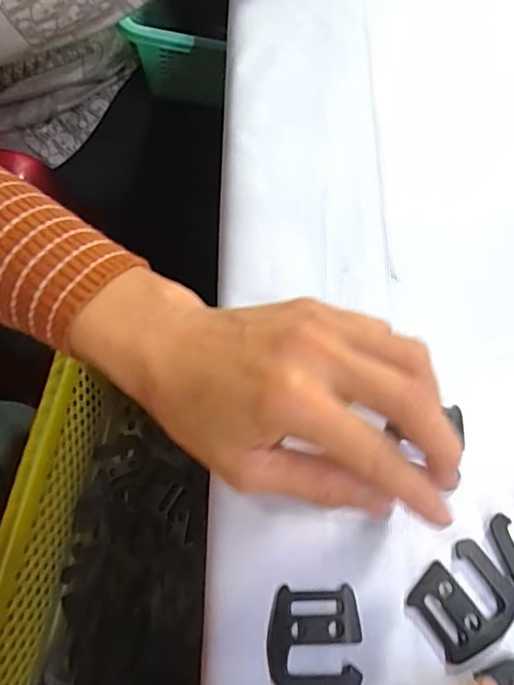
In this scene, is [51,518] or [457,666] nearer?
[457,666]

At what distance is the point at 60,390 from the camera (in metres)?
0.392

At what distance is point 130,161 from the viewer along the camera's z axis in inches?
22.98

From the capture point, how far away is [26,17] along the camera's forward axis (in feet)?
1.200

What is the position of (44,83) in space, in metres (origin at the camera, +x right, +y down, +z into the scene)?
(-0.200, -0.246, 0.534)

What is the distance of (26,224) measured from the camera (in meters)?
0.253

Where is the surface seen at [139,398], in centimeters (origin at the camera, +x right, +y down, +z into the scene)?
(-4.8, 2.3, 23.8)

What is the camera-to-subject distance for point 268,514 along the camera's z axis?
25.6 centimetres

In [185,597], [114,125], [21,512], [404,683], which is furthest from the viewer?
[114,125]

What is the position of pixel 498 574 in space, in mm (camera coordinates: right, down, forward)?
(103, 99, 235)

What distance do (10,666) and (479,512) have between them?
11.97 inches

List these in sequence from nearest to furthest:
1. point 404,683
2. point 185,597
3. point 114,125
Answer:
point 404,683
point 185,597
point 114,125

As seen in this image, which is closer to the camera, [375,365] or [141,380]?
[375,365]

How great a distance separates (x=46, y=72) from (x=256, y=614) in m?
0.502

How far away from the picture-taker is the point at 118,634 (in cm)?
39.5

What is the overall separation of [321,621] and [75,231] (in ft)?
0.652

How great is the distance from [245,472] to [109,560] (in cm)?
24.1

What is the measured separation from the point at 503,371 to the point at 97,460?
312 millimetres

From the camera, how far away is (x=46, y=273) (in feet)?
0.797

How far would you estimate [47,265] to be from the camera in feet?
0.803

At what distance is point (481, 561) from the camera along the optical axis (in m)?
0.238

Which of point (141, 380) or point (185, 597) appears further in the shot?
point (185, 597)

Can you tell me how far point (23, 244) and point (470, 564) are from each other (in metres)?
0.237
